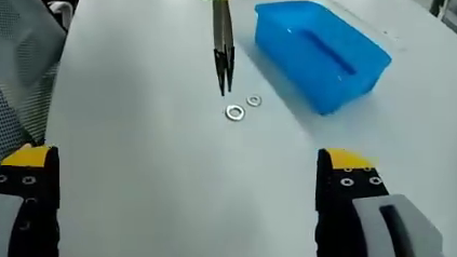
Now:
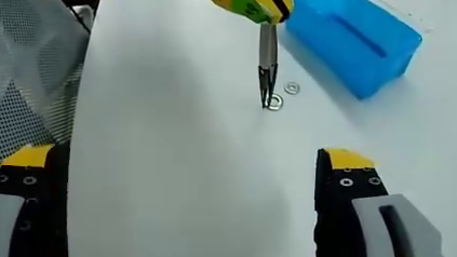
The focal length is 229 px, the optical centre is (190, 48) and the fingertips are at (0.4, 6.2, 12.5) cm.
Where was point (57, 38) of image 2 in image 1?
[34, 35]
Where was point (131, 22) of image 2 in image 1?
[108, 20]
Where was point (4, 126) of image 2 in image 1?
out of view
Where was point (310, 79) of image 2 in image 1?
[273, 92]
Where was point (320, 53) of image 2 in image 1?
[286, 68]
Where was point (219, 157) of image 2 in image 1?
[181, 159]
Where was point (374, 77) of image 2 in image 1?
[339, 94]
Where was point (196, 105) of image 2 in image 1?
[161, 109]
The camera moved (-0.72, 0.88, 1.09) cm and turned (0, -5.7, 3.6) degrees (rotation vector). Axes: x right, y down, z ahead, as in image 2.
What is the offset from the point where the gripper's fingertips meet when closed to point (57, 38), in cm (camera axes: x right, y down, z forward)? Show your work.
Match in image 1: (34, 35)
Lens distortion: too large to triangulate
Estimated depth ~ 27.4 cm
Right of the camera ~ -18.0 cm
Down from the camera ~ -1.4 cm
From the fingertips = (right, down, depth) - fingertips = (-18.0, -1.4, 27.4) - (0.4, 6.2, 12.5) = (-18.4, -7.6, 14.9) cm
Would the fingertips close on that exact spot? no
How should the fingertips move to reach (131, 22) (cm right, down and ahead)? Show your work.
Match in image 1: (108, 20)
Lens distortion: small
Without the rotation = (108, 20) rotated by (0, 5.7, -3.6) degrees = (131, 25)
Parallax in y = 25 - 22 = 3 px, too small to triangulate
Estimated depth ~ 34.9 cm
Right of the camera ~ -9.2 cm
Down from the camera ~ -4.2 cm
From the fingertips = (right, down, depth) - fingertips = (-9.2, -4.2, 34.9) - (0.4, 6.2, 12.5) = (-9.6, -10.4, 22.4) cm
Would the fingertips close on that exact spot? no
